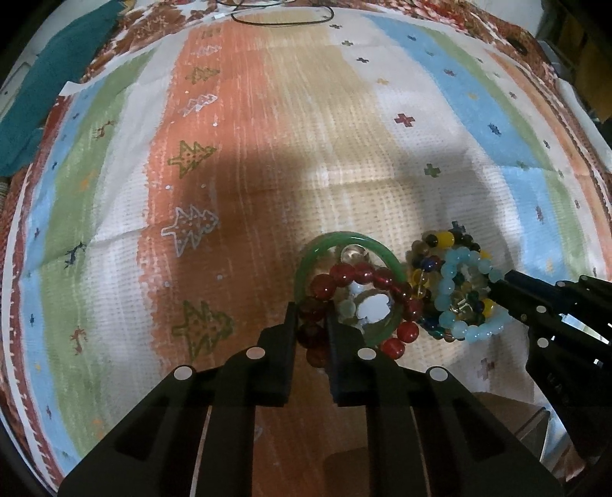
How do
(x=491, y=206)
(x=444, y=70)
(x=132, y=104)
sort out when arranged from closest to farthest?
(x=491, y=206) → (x=132, y=104) → (x=444, y=70)

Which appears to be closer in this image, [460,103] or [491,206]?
[491,206]

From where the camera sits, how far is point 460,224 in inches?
6.12

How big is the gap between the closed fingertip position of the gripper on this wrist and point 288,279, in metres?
0.025

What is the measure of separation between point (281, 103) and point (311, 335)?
188mm

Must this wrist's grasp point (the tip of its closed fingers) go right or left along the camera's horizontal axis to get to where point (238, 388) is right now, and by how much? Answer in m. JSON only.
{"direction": "left", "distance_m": 0.021}

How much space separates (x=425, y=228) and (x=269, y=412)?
0.160 meters

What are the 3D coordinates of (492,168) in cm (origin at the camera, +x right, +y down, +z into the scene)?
(17.9, -8.2, 16.9)

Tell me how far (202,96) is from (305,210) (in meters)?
0.168

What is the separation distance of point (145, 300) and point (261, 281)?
3.32 inches

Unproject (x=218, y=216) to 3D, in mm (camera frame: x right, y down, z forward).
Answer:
(-61, -24, 148)

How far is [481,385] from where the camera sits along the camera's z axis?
0.414ft

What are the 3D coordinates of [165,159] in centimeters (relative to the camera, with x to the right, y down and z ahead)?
(-12.0, -7.7, 15.9)

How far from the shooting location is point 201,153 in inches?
6.36

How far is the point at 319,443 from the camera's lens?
0.372 ft

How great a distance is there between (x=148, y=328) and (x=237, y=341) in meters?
0.065

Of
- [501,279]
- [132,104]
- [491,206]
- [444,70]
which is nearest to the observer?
[501,279]

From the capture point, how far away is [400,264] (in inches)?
5.80

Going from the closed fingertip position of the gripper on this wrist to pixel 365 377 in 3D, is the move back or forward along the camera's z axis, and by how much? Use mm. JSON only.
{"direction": "back", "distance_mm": 63}

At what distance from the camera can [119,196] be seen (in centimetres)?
14.8

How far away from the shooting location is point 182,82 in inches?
7.39

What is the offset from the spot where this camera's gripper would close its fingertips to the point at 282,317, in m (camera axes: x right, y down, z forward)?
(-0.016, 0.004, 0.004)

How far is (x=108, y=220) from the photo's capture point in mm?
143

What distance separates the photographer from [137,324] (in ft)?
0.407

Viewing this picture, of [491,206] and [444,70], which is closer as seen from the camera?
[491,206]

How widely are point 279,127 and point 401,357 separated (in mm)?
192

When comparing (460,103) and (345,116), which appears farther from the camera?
(460,103)
